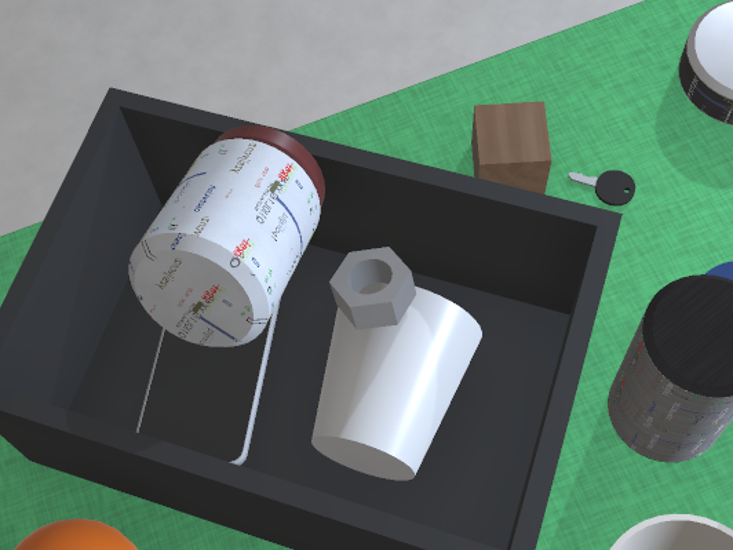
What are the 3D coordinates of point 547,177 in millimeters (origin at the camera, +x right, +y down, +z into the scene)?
(115, -62, 709)

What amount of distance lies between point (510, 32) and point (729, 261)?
1316 millimetres

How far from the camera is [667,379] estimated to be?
1.806 ft

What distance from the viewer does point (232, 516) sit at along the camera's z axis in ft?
1.988

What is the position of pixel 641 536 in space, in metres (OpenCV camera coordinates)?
(0.134, 0.127, 0.544)

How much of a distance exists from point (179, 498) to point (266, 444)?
2.82 inches

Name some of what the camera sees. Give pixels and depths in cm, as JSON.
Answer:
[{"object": "key", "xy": [609, 186], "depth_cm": 72.8}]

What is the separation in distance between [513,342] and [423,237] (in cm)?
8.8

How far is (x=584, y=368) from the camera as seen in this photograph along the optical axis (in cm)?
67.8

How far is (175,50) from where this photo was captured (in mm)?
1971

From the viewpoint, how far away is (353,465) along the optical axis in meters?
0.631

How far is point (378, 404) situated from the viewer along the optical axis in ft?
1.937

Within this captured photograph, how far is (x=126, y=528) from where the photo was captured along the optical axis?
2.121 feet

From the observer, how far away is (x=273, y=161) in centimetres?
58.4
